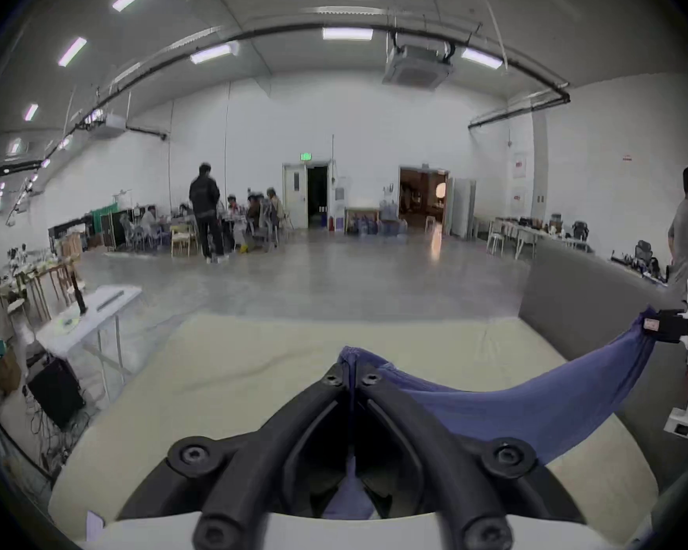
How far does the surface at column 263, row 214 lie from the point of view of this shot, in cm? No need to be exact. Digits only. 408
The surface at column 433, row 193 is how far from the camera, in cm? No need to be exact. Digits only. 676
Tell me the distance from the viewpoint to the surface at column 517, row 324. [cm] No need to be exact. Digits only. 101
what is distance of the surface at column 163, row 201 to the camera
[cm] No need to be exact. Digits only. 597
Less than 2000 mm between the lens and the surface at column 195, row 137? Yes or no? no
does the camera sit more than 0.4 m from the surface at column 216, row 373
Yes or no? yes
